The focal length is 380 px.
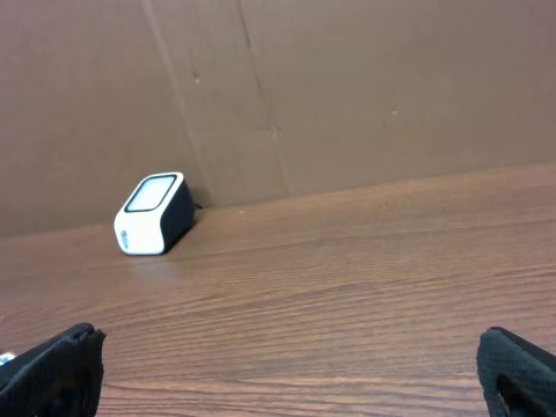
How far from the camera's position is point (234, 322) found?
0.394 meters

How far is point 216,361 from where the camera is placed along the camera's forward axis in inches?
13.88

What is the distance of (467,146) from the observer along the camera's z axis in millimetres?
550

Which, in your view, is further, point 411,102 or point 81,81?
point 81,81

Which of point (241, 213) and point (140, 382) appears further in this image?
point (241, 213)

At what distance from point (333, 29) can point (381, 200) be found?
0.836ft

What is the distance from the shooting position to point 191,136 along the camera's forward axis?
2.137 ft

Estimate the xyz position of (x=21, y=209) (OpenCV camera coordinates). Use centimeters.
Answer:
(-54.7, 0.1, 83.1)

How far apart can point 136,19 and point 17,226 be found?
22.00 inches

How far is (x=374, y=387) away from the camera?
284 mm

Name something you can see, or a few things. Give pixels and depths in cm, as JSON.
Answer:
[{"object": "scanner", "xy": [154, 214], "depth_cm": 56.7}]

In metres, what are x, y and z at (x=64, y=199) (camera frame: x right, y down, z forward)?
(-0.434, -0.018, 0.789)

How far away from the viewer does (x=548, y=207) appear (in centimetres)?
43.0

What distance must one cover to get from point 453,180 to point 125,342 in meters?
0.489

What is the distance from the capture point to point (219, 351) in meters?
0.364

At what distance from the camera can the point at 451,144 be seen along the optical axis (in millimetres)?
555

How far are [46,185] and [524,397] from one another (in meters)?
0.881

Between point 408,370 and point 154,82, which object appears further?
point 154,82
